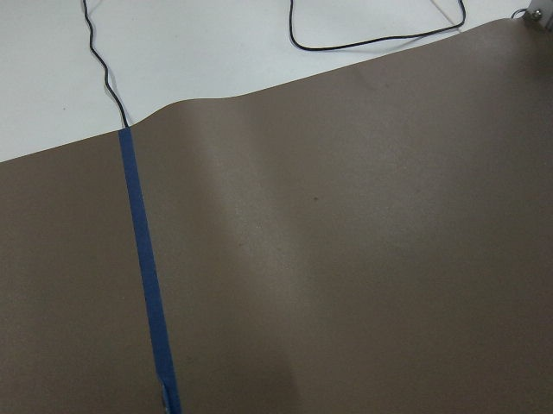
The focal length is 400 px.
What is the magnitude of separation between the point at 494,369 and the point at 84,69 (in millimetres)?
553

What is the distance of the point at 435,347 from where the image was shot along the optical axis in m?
0.23

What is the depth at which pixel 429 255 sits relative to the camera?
0.837ft

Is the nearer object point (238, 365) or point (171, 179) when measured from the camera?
point (238, 365)

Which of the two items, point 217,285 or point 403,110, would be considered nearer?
point 217,285

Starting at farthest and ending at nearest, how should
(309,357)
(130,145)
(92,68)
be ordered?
(92,68) > (130,145) > (309,357)

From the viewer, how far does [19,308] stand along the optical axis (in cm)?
25.5

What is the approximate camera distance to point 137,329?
0.24m

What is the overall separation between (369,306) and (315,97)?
0.18m

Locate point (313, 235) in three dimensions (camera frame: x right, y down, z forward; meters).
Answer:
(0.024, 0.017, 0.268)

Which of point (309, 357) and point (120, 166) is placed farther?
point (120, 166)

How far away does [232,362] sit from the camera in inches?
9.03

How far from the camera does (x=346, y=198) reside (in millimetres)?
280

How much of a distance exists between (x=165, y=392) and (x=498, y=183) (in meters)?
0.25

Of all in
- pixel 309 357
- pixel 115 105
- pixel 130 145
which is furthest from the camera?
pixel 115 105

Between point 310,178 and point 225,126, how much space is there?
0.277ft

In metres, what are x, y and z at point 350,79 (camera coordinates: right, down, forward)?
(0.062, -0.109, 0.338)

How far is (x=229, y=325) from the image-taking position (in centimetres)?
24.0

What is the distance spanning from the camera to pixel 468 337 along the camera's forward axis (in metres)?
0.23

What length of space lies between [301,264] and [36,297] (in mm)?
171

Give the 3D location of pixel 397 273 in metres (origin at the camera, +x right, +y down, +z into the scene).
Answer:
(0.075, 0.040, 0.250)

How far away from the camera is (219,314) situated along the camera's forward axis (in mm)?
244

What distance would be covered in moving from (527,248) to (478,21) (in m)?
0.40
